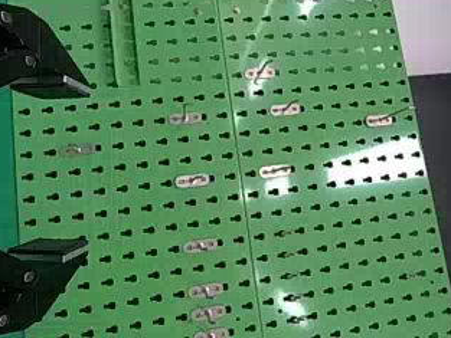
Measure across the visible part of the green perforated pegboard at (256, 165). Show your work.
Physical span ≈ 97.5 cm
Edge pixels: (18, 165), (424, 165)
Span in pixels = 424 - 18 = 406 px
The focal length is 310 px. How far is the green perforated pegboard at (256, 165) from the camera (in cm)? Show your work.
Distance from the camera = focal length × physical span / span in pixels = 310 × 97.5 / 406 = 74.4 cm
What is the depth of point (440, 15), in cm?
117.8
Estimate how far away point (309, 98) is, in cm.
78.2
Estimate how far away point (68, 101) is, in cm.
70.5
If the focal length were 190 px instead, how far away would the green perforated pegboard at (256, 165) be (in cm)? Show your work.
Distance from the camera = focal length × physical span / span in pixels = 190 × 97.5 / 406 = 45.6 cm
